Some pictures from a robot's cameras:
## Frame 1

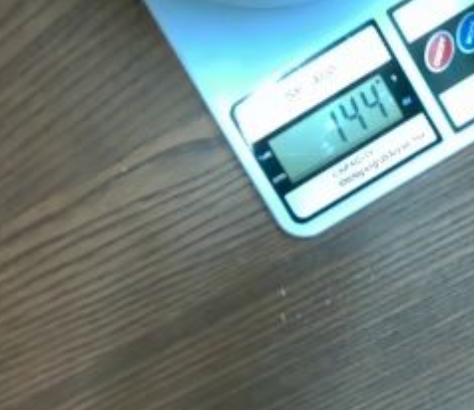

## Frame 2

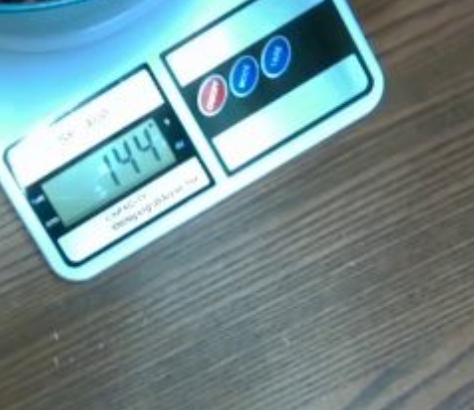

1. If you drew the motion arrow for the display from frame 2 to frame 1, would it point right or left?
right
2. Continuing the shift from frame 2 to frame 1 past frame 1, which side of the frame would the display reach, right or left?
right
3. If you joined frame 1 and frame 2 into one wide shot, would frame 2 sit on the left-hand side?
no
